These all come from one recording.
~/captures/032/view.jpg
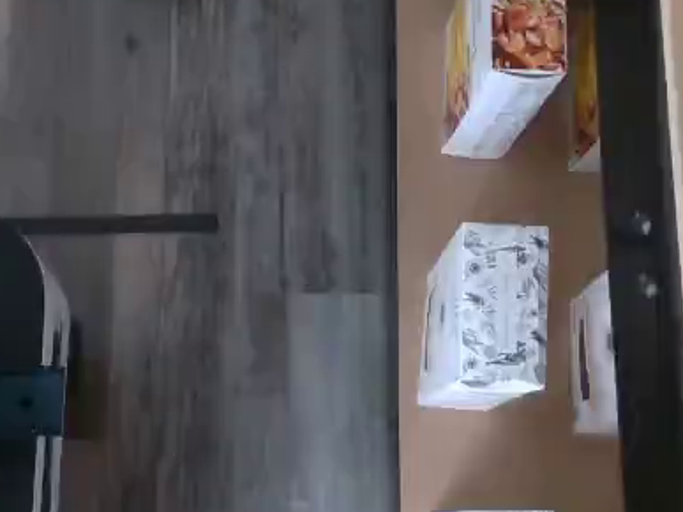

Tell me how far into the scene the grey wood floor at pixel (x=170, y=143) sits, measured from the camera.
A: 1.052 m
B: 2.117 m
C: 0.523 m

A

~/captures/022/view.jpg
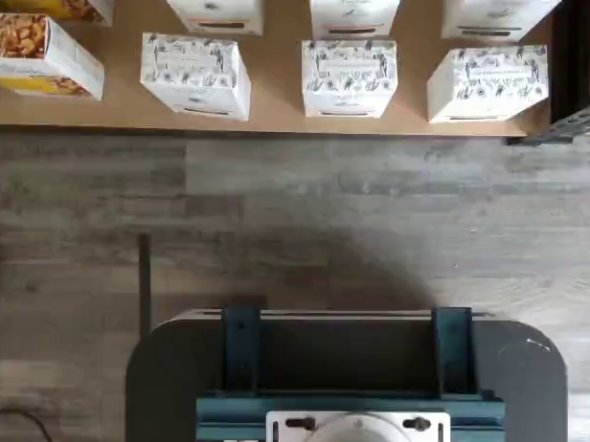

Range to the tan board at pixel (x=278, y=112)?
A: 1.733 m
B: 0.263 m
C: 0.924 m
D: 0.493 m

C

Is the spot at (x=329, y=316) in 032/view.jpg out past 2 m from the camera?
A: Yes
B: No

B

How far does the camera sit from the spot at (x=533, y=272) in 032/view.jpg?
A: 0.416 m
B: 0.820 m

B

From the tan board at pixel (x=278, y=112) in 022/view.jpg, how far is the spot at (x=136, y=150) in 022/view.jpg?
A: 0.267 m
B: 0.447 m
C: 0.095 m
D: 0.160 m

A

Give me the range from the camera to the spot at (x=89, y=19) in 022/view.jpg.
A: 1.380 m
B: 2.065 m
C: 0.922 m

C

